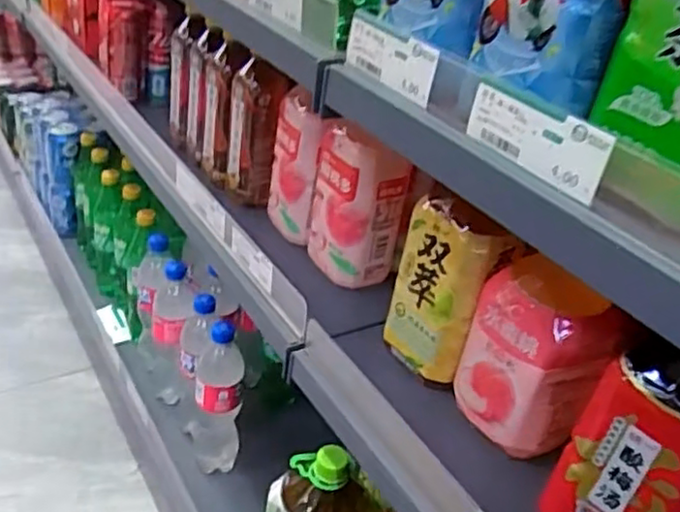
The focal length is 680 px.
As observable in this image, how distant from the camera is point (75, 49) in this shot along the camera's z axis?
1.218 metres

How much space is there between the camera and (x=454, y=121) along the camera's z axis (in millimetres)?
420

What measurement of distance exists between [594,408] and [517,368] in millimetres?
88

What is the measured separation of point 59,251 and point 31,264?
17.7 centimetres

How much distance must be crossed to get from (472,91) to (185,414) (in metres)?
0.786

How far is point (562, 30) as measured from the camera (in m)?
0.355

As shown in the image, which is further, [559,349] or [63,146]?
[63,146]

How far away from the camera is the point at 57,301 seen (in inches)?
56.12

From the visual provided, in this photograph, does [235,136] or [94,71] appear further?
[94,71]

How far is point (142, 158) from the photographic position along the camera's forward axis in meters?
0.954

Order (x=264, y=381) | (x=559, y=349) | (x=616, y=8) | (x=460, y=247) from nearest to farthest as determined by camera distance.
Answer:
(x=616, y=8), (x=559, y=349), (x=460, y=247), (x=264, y=381)

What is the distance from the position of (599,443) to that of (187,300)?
2.278ft

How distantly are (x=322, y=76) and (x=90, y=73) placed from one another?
31.50 inches

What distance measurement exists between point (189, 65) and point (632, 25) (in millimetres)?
680

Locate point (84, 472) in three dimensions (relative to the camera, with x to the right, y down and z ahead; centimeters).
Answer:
(-41.2, 35.0, 109.5)

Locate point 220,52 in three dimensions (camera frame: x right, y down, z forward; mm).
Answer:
(-147, -250, 841)

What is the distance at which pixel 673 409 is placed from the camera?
411 millimetres

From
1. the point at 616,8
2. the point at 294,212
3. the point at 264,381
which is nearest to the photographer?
the point at 616,8

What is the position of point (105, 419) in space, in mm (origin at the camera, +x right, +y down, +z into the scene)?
(-415, 288, 1198)

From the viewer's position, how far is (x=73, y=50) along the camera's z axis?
1226 millimetres

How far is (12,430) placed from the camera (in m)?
1.153

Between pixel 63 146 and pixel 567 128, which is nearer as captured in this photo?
pixel 567 128

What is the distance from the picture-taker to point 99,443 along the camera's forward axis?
3.762 ft
